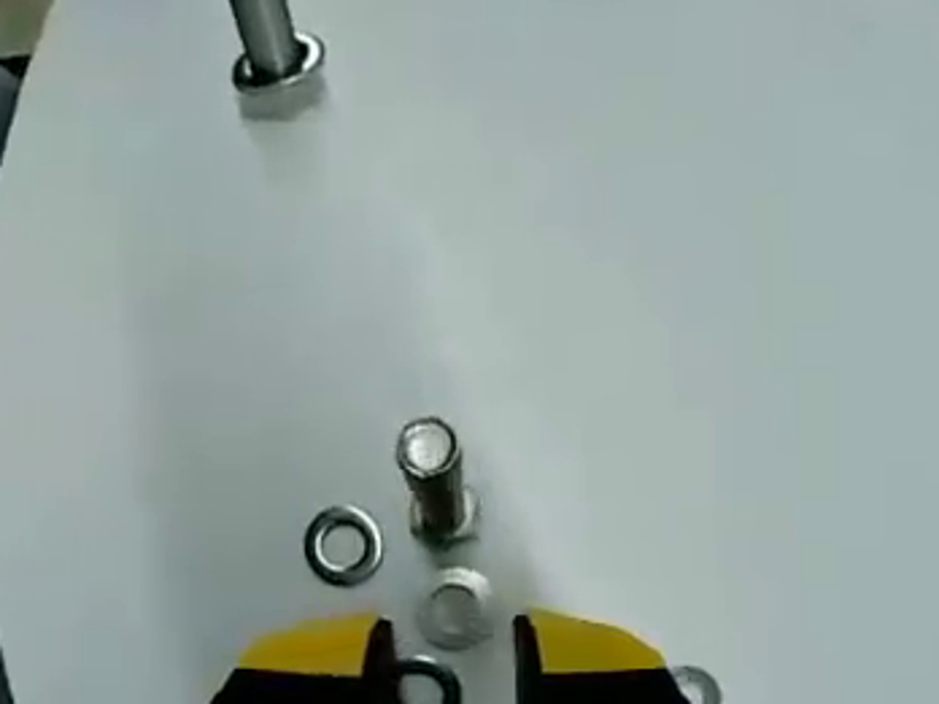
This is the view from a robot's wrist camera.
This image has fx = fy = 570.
Ignore everything else; how wide is the small silver washer at pixel <341, 516>?
20 millimeters wide.
